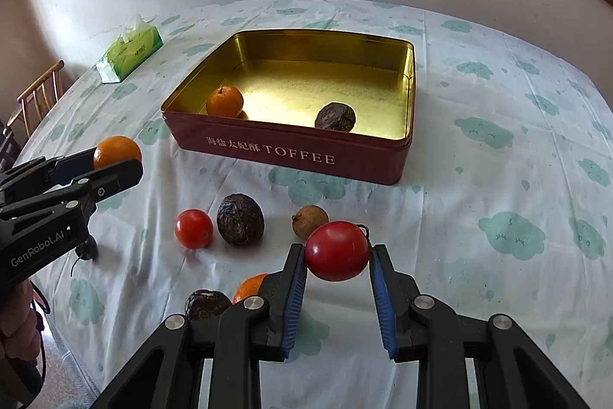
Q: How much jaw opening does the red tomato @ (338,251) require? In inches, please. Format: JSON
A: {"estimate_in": 1.1}
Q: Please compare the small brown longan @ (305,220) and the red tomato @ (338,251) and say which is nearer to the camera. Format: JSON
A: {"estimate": "red tomato"}
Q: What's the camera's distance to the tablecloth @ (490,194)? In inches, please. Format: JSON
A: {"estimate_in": 8.4}
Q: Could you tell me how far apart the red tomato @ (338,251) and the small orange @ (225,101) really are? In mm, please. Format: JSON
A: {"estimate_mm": 212}
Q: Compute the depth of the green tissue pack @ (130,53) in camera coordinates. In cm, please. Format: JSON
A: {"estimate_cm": 35.0}
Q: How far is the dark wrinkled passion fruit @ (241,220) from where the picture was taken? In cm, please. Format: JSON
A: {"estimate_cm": 17.5}
